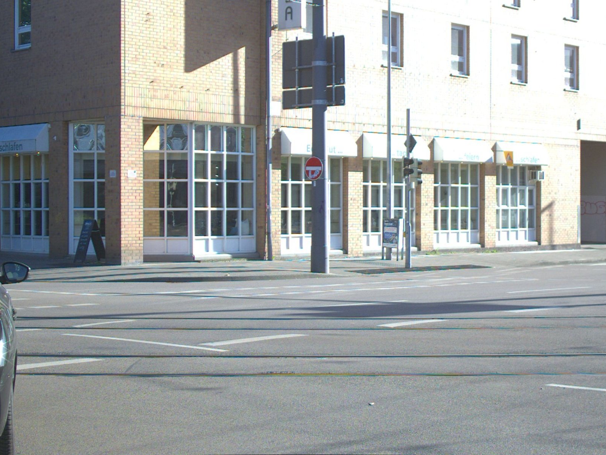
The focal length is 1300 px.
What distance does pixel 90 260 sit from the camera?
3493 centimetres

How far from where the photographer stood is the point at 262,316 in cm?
1786

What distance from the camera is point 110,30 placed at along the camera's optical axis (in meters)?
34.4

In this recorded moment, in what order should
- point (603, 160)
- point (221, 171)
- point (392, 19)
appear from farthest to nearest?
point (603, 160) > point (221, 171) > point (392, 19)

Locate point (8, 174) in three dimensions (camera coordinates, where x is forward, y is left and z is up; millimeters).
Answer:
(38839, 8822, 1580)

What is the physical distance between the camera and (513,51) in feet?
154

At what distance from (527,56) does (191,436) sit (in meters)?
41.4

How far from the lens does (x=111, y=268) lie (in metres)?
32.7

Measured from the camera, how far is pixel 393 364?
12438mm

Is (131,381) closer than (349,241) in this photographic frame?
Yes

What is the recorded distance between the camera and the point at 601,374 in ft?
38.6

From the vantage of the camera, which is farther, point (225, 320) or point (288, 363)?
point (225, 320)

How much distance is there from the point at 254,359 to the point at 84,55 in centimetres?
2385

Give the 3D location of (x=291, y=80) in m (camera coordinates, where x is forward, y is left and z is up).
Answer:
(38.07, 0.33, 4.29)

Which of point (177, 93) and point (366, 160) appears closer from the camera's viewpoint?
point (177, 93)

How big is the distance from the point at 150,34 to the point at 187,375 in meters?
23.4

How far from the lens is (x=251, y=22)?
37.0 meters

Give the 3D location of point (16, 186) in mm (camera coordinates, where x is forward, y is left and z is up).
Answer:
(38904, 8587, 1216)

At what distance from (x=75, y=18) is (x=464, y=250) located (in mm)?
16179

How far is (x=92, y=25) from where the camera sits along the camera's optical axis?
115ft

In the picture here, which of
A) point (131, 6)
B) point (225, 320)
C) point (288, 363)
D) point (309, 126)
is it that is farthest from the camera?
point (309, 126)

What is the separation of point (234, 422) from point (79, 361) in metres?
4.00

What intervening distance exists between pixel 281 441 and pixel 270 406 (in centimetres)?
144
